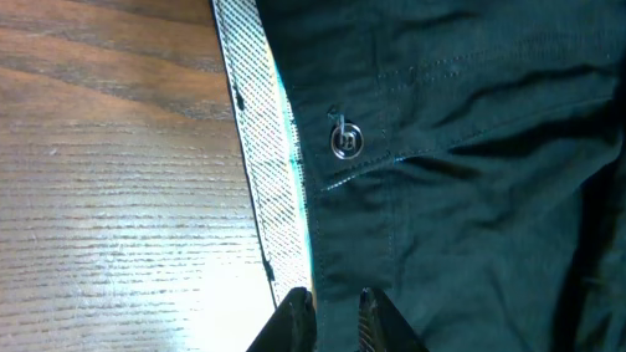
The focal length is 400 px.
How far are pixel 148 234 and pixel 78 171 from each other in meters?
0.037

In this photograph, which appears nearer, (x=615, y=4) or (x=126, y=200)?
(x=126, y=200)

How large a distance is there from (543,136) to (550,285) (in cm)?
9.2

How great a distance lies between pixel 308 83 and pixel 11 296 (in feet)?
0.480

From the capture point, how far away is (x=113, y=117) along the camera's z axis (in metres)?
0.159

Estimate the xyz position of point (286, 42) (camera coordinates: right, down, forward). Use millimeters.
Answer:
(-11, -56, 170)

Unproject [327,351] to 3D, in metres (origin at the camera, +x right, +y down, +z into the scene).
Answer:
(0.002, 0.028, 0.064)

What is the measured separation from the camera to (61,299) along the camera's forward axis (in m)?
0.171

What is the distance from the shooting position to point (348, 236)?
18.9cm

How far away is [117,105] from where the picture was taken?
158 millimetres

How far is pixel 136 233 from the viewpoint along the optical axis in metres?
0.172

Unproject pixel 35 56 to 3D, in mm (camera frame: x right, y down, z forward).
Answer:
(-99, -43, 147)

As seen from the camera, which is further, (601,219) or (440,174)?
(601,219)

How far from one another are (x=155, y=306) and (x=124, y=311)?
12 mm

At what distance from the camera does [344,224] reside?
0.188 meters

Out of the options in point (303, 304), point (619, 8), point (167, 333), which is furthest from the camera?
point (619, 8)

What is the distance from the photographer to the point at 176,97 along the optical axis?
163 millimetres

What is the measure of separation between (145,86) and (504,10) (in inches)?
6.59

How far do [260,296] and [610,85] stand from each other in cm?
22.5

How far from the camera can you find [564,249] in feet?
0.762

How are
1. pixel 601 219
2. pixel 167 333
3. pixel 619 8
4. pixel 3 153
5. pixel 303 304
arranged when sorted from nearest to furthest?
pixel 303 304 → pixel 3 153 → pixel 167 333 → pixel 619 8 → pixel 601 219

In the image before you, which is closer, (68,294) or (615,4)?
(68,294)

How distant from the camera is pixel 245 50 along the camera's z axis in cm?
16.2
